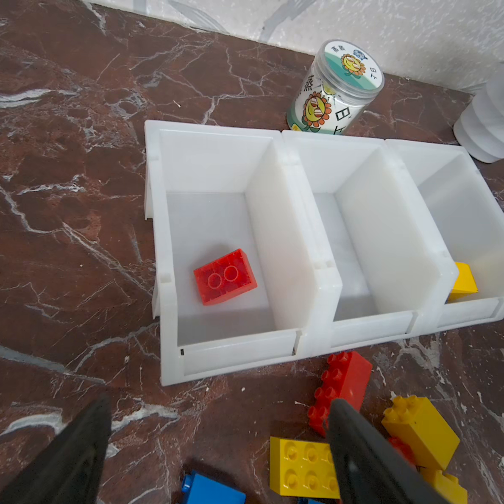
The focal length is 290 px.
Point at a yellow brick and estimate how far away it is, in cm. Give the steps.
Location: (413, 421)
Opposite edges: (407, 443), (440, 414)
Size in the image = sqrt((440 - 407)^2 + (443 - 414)^2) = 44 px
Real size: about 3.6 cm
Distance = focal length * real size / size in the image = 290 * 3.6 / 44 = 23.7 cm
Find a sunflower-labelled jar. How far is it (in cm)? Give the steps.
Location: (342, 83)
Opposite edges: (305, 78), (364, 107)
Size in the image = sqrt((364 - 305)^2 + (107 - 78)^2) = 66 px
Real size: about 7.7 cm
Distance = focal length * real size / size in the image = 290 * 7.7 / 66 = 33.8 cm
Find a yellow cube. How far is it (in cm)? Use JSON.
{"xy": [449, 486], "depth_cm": 23.6}
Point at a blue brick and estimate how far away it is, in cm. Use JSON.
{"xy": [195, 490], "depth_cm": 19.2}
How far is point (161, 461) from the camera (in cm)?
20.6
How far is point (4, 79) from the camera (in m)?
0.302
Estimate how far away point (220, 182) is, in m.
0.294
